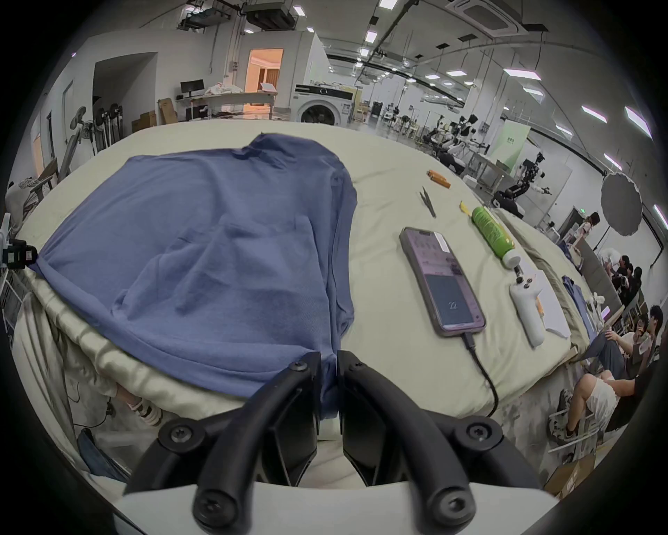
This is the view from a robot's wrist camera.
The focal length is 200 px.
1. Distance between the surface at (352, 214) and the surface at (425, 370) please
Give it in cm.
21.3 cm
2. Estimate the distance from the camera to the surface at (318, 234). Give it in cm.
22.6 cm
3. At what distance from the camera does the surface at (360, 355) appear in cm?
15.4 cm
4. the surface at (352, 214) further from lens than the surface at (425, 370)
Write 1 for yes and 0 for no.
1
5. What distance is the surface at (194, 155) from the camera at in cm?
35.7 cm
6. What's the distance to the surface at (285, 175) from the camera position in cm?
34.1 cm
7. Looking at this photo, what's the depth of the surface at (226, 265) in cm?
18.3 cm
